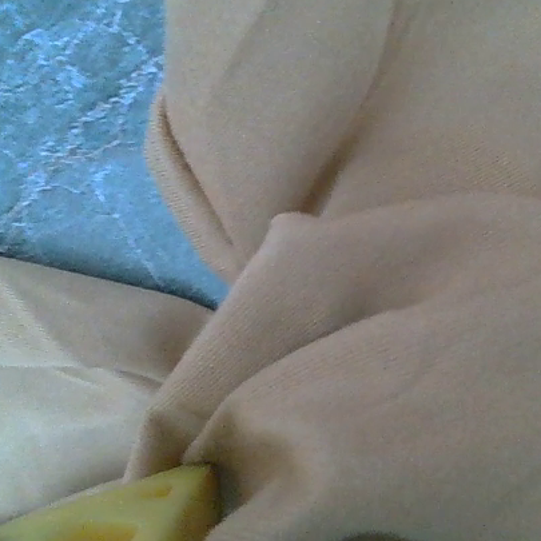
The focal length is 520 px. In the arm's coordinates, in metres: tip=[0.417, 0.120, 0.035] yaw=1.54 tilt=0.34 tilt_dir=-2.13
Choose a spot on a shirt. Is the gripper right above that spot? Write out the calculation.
Shirt: pixel (461, 377)
Going straight down, the gripper lands at: (334, 487)
Offset right in the image ≈ 0.022 m
Offset up in the image ≈ 0.033 m
Image right, in the arm's axes = (cos(yaw), sin(yaw)) = (cos(1.54), sin(1.54)) = (0.031, 1.000)
Image up, in the arm's axes = (-sin(yaw), cos(yaw)) = (-1.000, 0.031)
Move = offset right · image right + offset up · image up = 0.022 · (0.031, 1.000) + 0.033 · (-1.000, 0.031) = (-0.032, 0.023) m
New position = tip + move = (0.417, 0.120) + (-0.032, 0.023) = (0.385, 0.143) m
Distance to move = √((-0.032)² + 0.023²) = 0.039 m
Lined up (within 0.02 m)? 0.039 ≥ 0.02, so no
